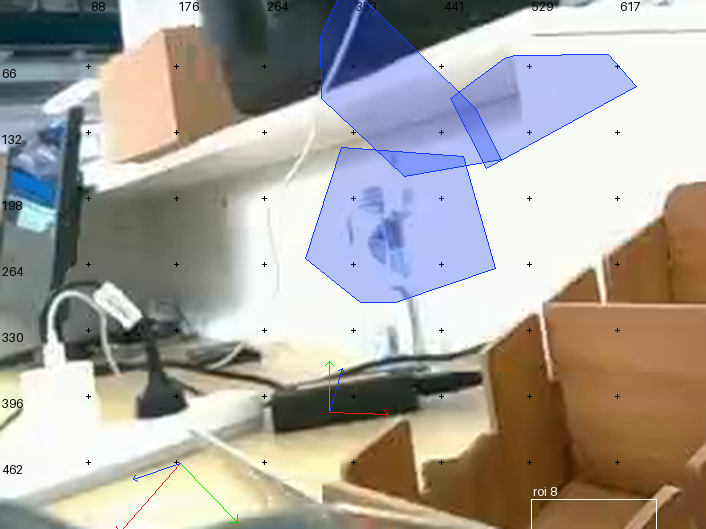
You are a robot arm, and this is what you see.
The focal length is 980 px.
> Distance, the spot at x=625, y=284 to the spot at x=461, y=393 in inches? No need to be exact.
17 inches.
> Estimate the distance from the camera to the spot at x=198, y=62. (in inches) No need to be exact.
38 inches.
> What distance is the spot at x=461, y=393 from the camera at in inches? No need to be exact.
28 inches.
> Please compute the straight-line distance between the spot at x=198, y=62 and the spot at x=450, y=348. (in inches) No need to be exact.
15 inches.
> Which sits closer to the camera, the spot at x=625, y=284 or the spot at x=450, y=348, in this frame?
The spot at x=625, y=284.
